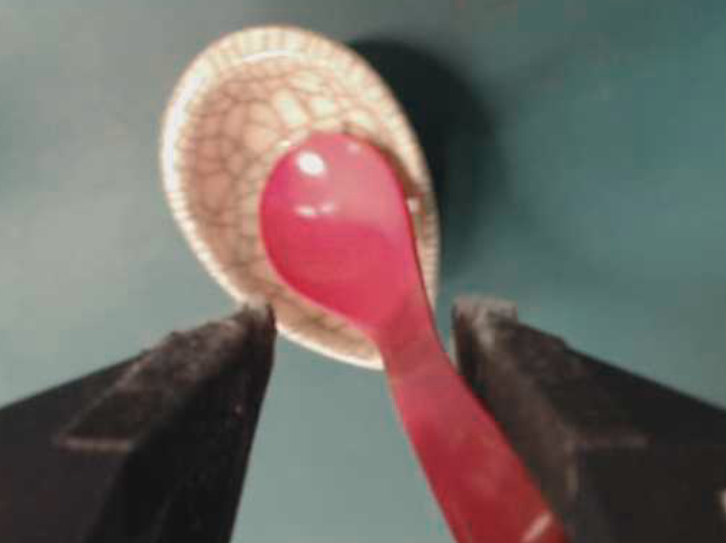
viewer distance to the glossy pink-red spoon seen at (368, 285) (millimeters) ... 220
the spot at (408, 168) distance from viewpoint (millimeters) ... 221
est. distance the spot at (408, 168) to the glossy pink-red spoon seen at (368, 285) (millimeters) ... 29
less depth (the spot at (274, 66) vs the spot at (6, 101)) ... spot at (274, 66)
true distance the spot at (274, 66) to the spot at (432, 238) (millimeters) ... 56
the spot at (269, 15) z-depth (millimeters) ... 248
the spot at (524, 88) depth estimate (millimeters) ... 235
